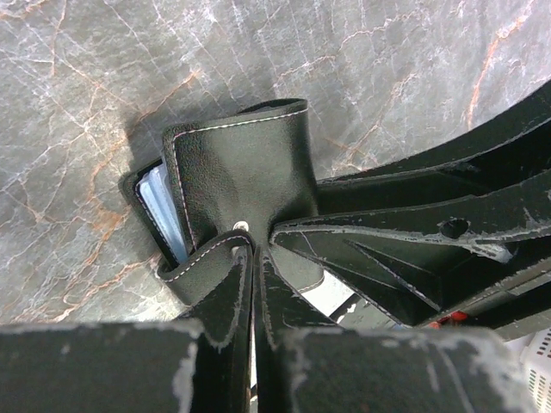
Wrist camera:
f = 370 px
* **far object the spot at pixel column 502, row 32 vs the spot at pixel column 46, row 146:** spot at pixel column 502, row 32
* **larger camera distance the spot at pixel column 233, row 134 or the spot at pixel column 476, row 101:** spot at pixel column 476, row 101
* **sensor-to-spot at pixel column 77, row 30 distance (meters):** 0.120
